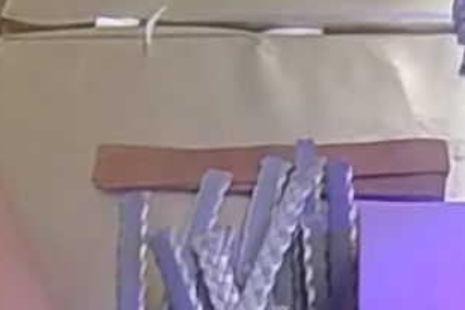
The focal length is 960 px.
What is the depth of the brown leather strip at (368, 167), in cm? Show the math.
Edges: (94, 169), (451, 169)
Actual size ≈ 17.1 cm
Apparent size = 451 − 94 = 357 px
Distance from the camera = focal length × actual size ÷ apparent size = 960 × 17.1 ÷ 357 = 46.0 cm
